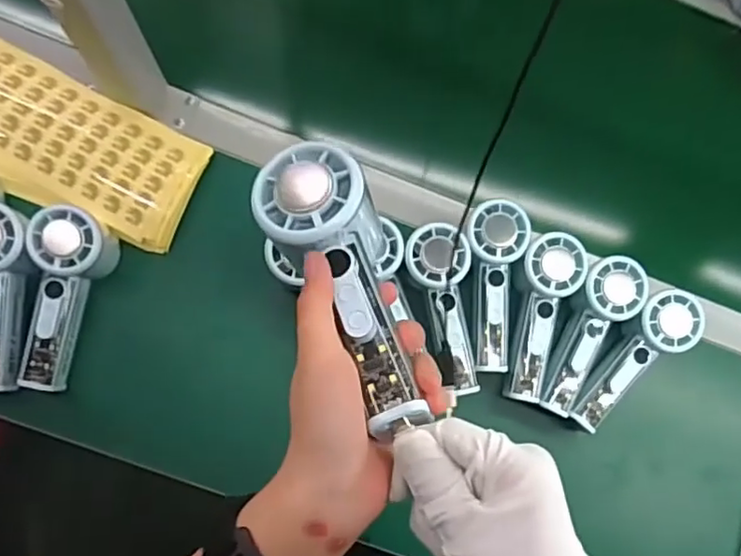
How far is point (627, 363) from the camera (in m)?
0.548
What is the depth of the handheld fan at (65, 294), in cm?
51.4
